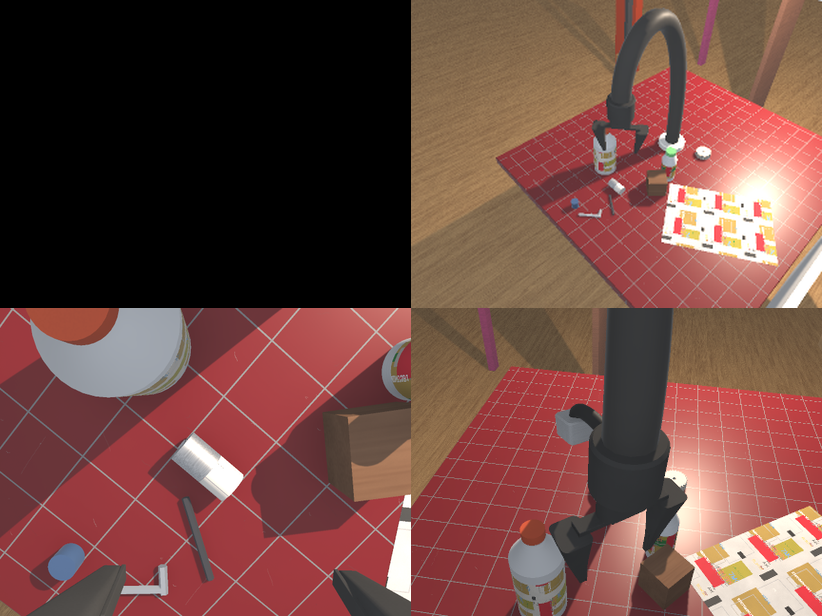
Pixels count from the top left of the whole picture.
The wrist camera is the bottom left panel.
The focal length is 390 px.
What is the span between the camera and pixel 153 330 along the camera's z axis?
0.548 feet

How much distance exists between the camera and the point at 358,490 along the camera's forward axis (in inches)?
9.96

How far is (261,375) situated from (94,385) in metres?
0.152

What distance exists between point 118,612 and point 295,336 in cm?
26.4

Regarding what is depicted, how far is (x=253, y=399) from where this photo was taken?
0.298 metres

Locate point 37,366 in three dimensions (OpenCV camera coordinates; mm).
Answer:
(-128, -73, 294)

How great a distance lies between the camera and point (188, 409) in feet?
0.982

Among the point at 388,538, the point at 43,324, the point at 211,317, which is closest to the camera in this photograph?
the point at 43,324

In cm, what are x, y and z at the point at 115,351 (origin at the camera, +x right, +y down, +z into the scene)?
(-3.7, -4.5, 15.9)

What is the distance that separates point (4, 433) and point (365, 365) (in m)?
0.281

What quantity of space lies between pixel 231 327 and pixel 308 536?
6.86 inches

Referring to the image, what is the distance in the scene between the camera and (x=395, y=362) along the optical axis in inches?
10.74

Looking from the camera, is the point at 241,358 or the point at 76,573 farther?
the point at 76,573

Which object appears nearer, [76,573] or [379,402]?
[379,402]

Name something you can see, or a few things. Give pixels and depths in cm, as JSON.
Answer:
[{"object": "battery", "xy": [208, 467], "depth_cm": 28.1}, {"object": "bottle", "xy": [119, 351], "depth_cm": 16.0}, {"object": "hex key", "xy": [151, 588], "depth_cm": 32.0}, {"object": "cap", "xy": [66, 561], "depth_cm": 29.8}, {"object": "cube", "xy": [383, 450], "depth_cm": 24.8}]

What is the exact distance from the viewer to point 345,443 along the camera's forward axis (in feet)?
0.841

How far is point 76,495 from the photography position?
312 millimetres

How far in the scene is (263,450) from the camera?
305 mm
